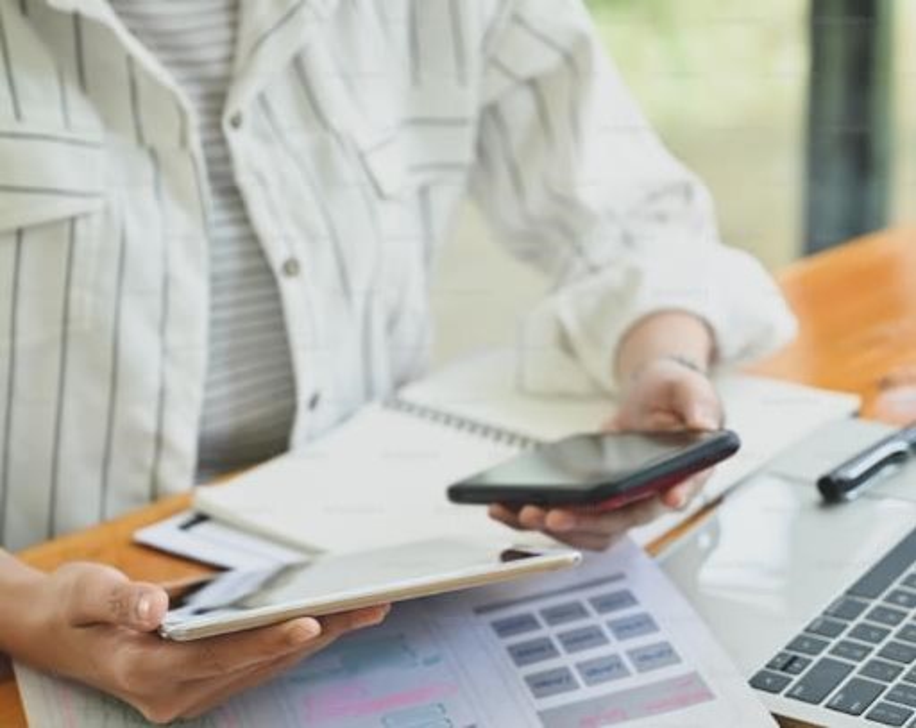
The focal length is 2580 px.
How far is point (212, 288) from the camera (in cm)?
128.0
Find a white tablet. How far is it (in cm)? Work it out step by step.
Location: (349, 582)
Endpoints: (167, 614), (578, 553)
Span in the image = √((578 - 167)² + (614 - 553)²) = 416 px
True span ≈ 16.5 cm
Distance = focal length × true span / span in the image = 2580 × 16.5 / 416 = 102.3 cm
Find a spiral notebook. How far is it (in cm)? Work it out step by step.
Location: (457, 444)
Endpoints: (199, 503), (848, 396)
Span in the image = √((848 - 199)² + (503 - 396)²) = 658 px
True span ≈ 31.6 cm
Distance = focal length × true span / span in the image = 2580 × 31.6 / 658 = 123.9 cm
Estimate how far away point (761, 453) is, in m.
1.216
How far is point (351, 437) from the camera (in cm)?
126.5
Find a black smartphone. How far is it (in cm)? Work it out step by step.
Location: (596, 469)
Endpoints: (449, 494), (739, 444)
Span in the image = √((739 - 449)² + (494 - 444)²) = 294 px
True span ≈ 12.6 cm
Distance = focal length × true span / span in the image = 2580 × 12.6 / 294 = 110.6 cm
